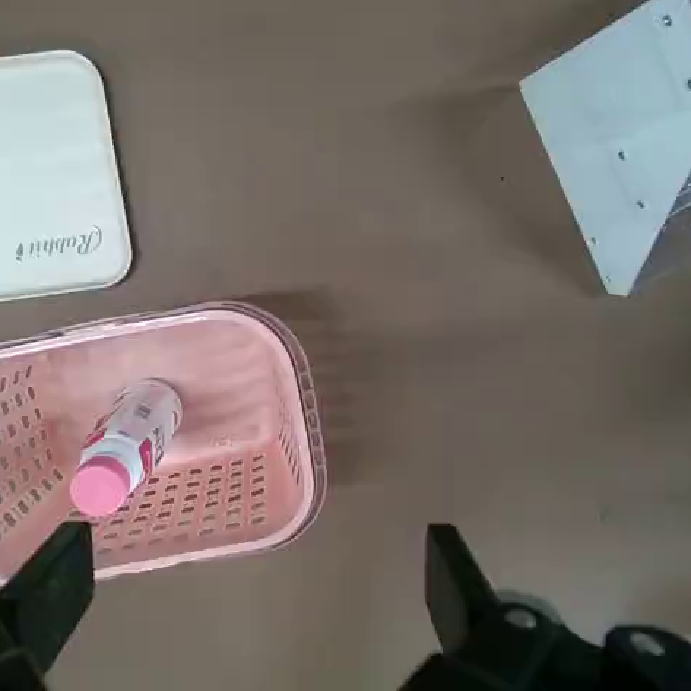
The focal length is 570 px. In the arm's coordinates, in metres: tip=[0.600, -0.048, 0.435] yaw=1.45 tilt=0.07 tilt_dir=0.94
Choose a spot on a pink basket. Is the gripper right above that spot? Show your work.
Pink basket: at (3, 414)
Spot straight below the gripper: (267, 330)
Error right in the picture ≈ -0.239 m
Error up in the picture ≈ -0.064 m
Picture right, in the arm's axes = (cos(yaw), sin(yaw)) = (cos(1.45), sin(1.45)) = (0.121, 0.993)
Picture up, in the arm's axes = (-sin(yaw), cos(yaw)) = (-0.993, 0.121)
Move = error right × picture right + error up × picture up = -0.239 × (0.121, 0.993) + (-0.064) × (-0.993, 0.121) = (0.035, -0.245) m
Goal = tip + move = (0.600, -0.048) + (0.035, -0.245) = (0.635, -0.293) m
Distance to move = √(0.035² + (-0.245)²) = 0.247 m
Lined up (within 0.02 m)? 0.247 ≥ 0.02, so no
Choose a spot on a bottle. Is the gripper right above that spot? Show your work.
Bottle: at (126, 443)
Spot straight below the gripper: (267, 330)
Error right in the picture ≈ -0.106 m
Error up in the picture ≈ -0.062 m
Picture right, in the arm's axes = (cos(yaw), sin(yaw)) = (cos(1.45), sin(1.45)) = (0.121, 0.993)
Picture up, in the arm's axes = (-sin(yaw), cos(yaw)) = (-0.993, 0.121)
Move = error right × picture right + error up × picture up = -0.106 × (0.121, 0.993) + (-0.062) × (-0.993, 0.121) = (0.049, -0.113) m
Goal = tip + move = (0.600, -0.048) + (0.049, -0.113) = (0.649, -0.161) m
Distance to move = √(0.049² + (-0.113)²) = 0.123 m
Lined up (within 0.02 m)? 0.123 ≥ 0.02, so no
